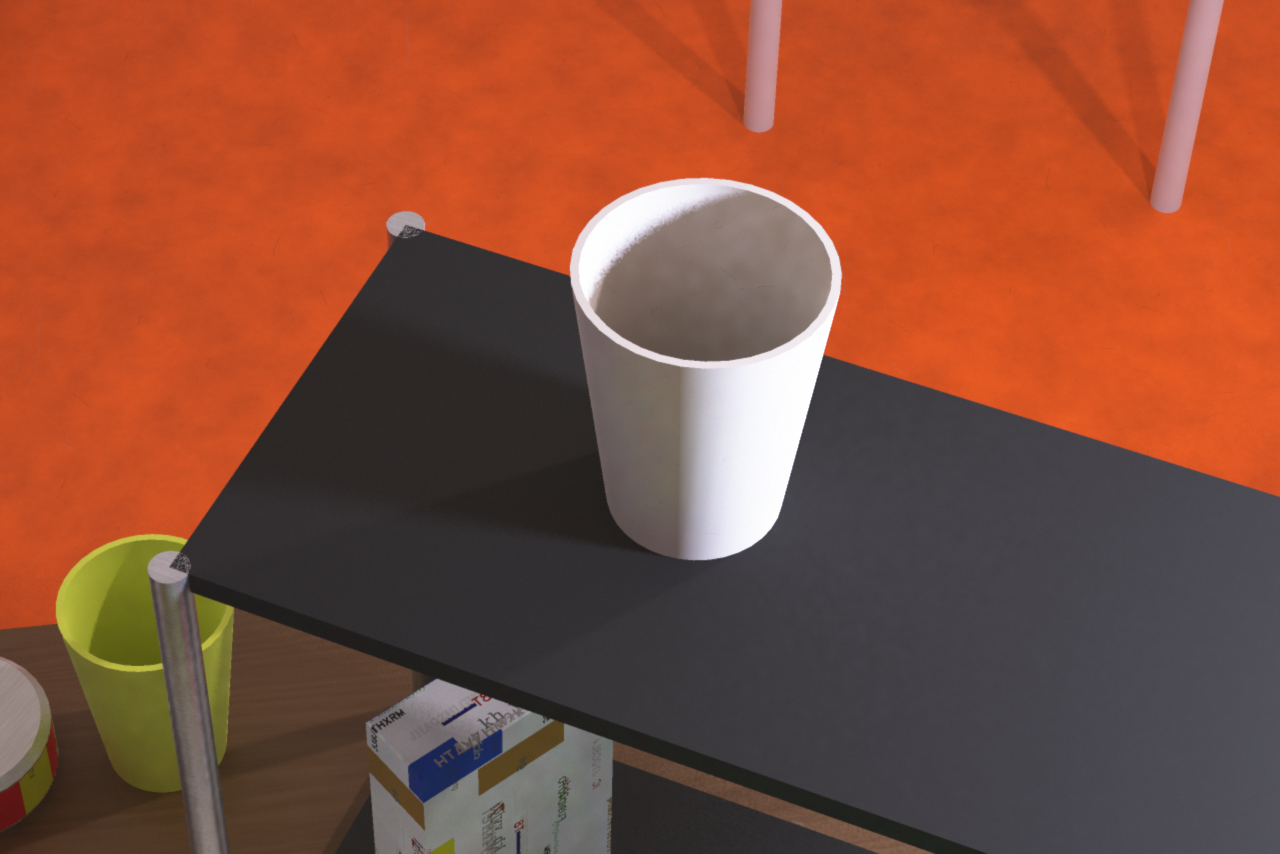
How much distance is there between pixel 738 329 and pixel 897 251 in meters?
1.66

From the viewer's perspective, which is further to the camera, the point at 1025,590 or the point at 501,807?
the point at 501,807

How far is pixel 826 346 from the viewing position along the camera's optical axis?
2602 millimetres

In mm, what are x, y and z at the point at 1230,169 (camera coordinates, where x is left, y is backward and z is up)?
(-541, -2767, 236)

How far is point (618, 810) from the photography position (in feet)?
4.33

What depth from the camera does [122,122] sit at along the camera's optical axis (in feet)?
9.11

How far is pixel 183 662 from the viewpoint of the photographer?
3.465 ft

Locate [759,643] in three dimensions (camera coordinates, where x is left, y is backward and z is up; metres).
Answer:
(-0.040, -1.012, -0.073)

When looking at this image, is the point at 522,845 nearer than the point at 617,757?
Yes

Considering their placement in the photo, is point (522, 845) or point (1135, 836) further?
point (522, 845)

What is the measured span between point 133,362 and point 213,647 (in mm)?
1338

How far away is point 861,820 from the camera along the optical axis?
3.185ft

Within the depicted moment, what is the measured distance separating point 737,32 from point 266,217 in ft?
1.65

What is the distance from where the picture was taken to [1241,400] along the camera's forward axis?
256.9cm

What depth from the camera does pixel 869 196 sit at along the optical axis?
2.73 meters

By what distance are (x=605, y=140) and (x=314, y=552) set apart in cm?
176.9

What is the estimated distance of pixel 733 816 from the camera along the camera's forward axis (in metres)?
1.32
